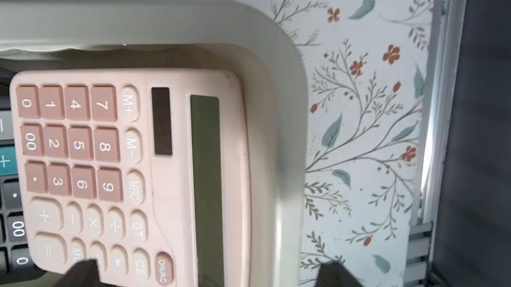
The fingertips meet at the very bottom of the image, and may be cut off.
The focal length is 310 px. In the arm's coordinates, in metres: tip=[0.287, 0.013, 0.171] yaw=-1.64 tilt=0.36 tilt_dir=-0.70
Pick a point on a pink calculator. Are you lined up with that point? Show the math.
Pink calculator: pixel (133, 168)
Where the gripper would land: (185, 182)
Gap right in the picture: about -0.026 m
Gap up in the picture: about 0.002 m
Picture right, in the arm's axes = (cos(yaw), sin(yaw)) = (cos(-1.64), sin(-1.64)) = (-0.069, -0.998)
Picture up, in the arm's axes = (-sin(yaw), cos(yaw)) = (0.998, -0.069)
Move = gap right * picture right + gap up * picture up = -0.026 * (-0.069, -0.998) + 0.002 * (0.998, -0.069) = (0.004, 0.026) m
Target = tip + move = (0.287, 0.013) + (0.004, 0.026) = (0.291, 0.039) m
Distance to move = sqrt(0.004^2 + 0.026^2) = 0.026 m
Lined up (within 0.02 m)? 0.026 >= 0.02, so no
